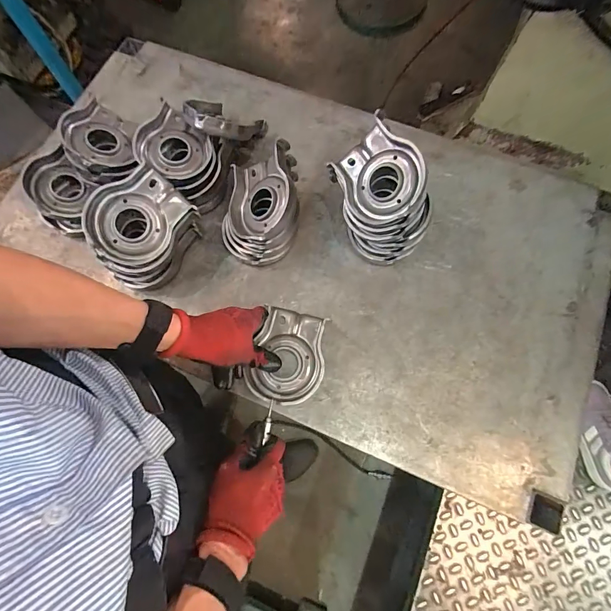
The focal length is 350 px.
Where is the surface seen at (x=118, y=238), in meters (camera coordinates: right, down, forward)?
(-0.240, -0.086, 0.455)

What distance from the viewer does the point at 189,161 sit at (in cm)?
50.7

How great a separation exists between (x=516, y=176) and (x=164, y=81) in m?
0.638

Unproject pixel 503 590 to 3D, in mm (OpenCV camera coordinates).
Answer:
(431, 619, 770)

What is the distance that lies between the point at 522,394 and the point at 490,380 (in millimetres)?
43

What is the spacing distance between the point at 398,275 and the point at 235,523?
37.2 cm

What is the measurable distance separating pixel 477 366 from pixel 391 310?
13.6 centimetres

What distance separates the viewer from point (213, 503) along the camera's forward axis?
377 mm

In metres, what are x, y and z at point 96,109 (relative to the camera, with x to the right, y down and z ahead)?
(-0.316, -0.296, 0.535)

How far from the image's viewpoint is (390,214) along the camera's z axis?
1.484ft

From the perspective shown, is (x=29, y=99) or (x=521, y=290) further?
(x=29, y=99)

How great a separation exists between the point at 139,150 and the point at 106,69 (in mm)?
328

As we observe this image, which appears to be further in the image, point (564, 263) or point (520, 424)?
point (564, 263)

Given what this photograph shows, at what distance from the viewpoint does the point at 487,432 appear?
1.484 ft

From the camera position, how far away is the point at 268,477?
397 millimetres

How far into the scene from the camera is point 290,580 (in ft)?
3.388

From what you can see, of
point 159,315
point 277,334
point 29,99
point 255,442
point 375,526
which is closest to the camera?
point 159,315

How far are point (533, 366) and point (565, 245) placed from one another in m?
0.191

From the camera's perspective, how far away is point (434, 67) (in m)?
1.500

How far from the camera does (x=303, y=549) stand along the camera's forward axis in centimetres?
105.3

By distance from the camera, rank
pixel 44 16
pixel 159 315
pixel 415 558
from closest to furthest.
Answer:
1. pixel 159 315
2. pixel 415 558
3. pixel 44 16

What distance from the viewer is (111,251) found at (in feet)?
1.481

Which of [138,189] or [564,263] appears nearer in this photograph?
[138,189]
